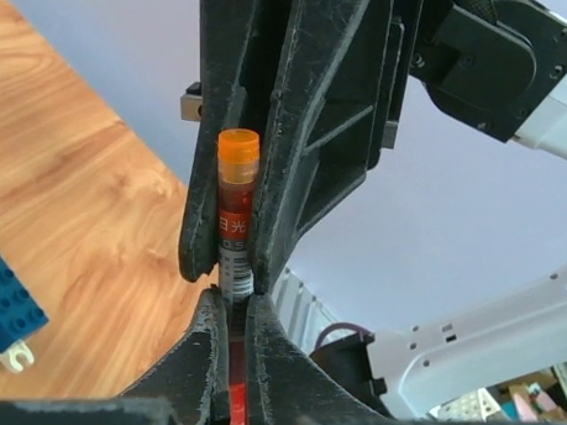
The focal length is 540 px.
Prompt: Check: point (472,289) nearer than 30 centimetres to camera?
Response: No

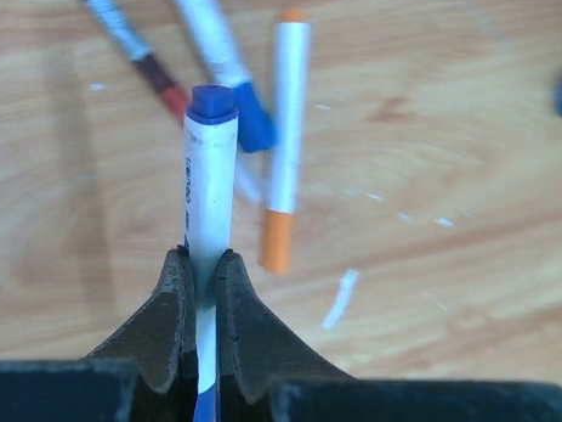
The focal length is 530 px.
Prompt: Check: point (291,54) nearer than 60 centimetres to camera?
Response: Yes

